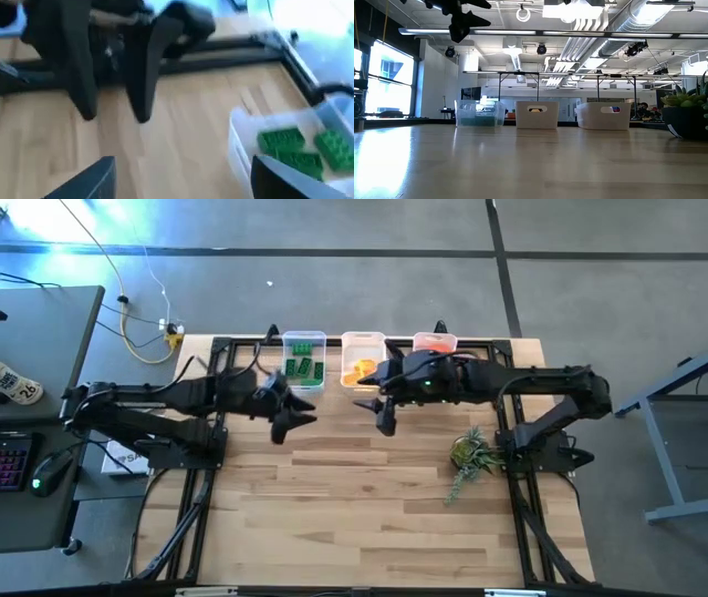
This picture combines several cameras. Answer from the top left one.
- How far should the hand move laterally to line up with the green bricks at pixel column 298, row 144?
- For the green bricks at pixel column 298, row 144: 7.9in right.
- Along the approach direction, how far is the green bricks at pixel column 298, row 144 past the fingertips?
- About 13.9in along the axis.
